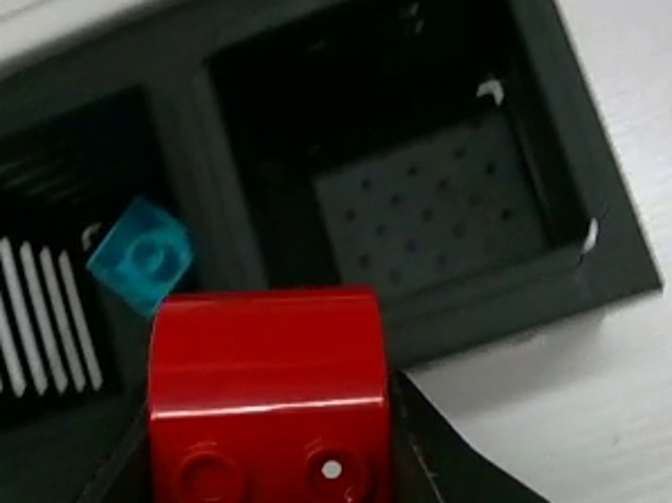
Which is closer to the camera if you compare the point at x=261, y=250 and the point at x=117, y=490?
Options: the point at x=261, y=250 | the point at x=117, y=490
the point at x=117, y=490
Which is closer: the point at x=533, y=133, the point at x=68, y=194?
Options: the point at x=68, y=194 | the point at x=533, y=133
the point at x=533, y=133
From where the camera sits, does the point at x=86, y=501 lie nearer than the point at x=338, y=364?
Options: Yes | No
Yes
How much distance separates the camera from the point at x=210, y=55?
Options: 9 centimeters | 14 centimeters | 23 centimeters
23 centimeters
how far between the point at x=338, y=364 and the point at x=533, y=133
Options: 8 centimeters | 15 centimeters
15 centimeters
